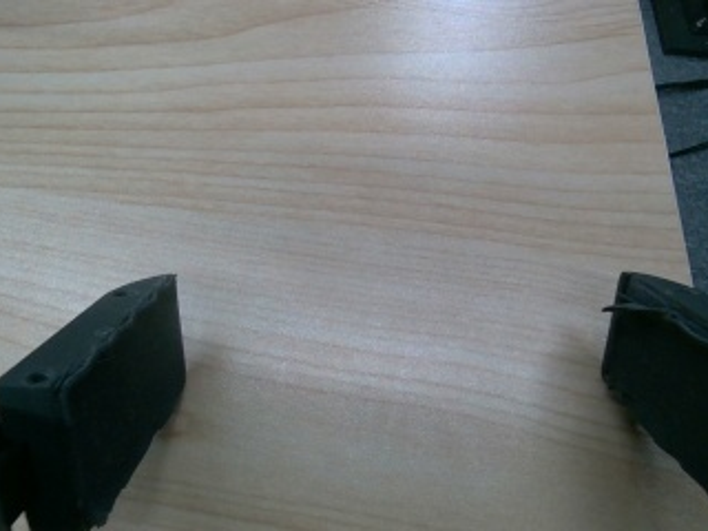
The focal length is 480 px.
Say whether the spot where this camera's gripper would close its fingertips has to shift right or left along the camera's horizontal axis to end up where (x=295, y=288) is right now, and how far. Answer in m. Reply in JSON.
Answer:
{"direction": "left", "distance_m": 0.022}

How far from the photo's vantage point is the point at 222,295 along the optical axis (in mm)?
109

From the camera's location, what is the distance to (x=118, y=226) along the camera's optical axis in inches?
4.62

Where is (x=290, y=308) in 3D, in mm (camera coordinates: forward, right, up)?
(108, -14, -10)

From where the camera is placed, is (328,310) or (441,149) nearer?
(328,310)

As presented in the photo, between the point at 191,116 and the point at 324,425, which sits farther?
the point at 191,116

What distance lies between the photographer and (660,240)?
0.115 metres

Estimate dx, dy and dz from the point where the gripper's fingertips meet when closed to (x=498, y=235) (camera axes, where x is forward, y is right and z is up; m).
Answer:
(0.004, 0.026, 0.014)

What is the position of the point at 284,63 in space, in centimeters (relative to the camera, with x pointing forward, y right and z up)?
(14.4, -2.1, 6.1)

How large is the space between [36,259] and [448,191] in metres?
0.101

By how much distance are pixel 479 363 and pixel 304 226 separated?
2.03 inches

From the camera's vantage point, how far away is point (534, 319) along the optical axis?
0.348 ft

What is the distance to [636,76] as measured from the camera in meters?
0.141

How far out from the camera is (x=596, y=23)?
152 millimetres

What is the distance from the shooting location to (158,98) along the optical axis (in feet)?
0.452

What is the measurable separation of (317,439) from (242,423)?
0.051 ft

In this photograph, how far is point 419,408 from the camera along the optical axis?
0.097 m

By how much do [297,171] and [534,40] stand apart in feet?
0.285

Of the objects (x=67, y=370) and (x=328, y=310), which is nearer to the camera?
(x=67, y=370)

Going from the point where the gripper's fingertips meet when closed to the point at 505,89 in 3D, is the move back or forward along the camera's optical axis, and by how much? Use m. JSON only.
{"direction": "forward", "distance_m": 0.026}

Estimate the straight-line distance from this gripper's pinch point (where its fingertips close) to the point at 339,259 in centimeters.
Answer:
1.4

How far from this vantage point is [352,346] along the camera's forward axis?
10.3cm

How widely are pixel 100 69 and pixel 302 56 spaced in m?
0.060

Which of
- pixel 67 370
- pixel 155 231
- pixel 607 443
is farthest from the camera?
pixel 155 231

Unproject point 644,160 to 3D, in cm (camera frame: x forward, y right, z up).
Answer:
(12.7, 7.7, 2.8)

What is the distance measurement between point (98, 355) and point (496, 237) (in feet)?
0.290

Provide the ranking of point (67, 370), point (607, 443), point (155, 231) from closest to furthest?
point (67, 370), point (607, 443), point (155, 231)
